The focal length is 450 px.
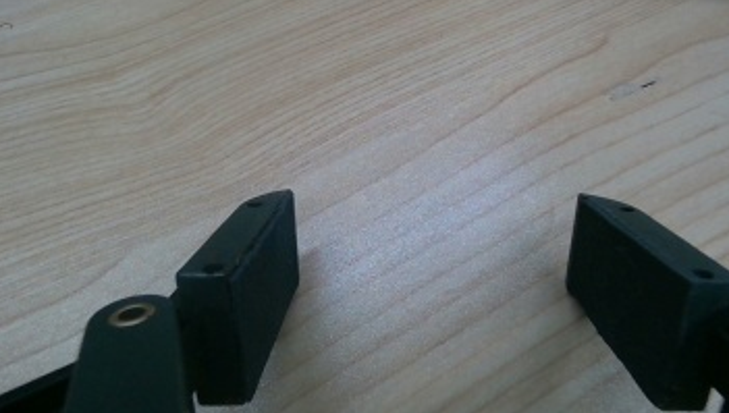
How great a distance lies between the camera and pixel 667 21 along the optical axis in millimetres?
146

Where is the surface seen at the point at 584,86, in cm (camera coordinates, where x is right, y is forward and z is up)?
(6.8, 13.4, 3.7)

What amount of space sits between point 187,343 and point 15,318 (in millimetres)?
67

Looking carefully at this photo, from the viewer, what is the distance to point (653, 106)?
129 millimetres

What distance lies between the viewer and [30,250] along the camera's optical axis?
11.5 cm

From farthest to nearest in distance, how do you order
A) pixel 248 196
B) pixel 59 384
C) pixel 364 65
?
pixel 364 65 > pixel 248 196 > pixel 59 384

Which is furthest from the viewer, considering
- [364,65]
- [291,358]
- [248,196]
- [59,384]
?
[364,65]

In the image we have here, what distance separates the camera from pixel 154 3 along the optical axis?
0.16 metres

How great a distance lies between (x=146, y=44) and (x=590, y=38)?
0.14 m

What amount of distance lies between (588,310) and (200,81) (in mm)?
124

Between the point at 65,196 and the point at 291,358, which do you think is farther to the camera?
the point at 65,196

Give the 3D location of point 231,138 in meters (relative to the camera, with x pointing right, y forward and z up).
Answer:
(-0.037, 0.130, 0.019)

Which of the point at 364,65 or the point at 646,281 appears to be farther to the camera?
the point at 364,65

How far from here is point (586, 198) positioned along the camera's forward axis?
8.3cm

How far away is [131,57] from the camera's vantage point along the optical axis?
0.15m

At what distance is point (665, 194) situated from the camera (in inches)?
4.52

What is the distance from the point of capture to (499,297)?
0.10 meters

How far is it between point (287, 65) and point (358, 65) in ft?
0.07

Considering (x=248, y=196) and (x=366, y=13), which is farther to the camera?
(x=366, y=13)

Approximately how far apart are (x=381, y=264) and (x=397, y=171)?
0.03 metres

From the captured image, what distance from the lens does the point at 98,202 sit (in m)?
0.12

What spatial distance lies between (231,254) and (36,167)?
0.295 ft

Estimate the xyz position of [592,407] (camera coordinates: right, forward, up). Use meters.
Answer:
(0.048, 0.092, -0.042)
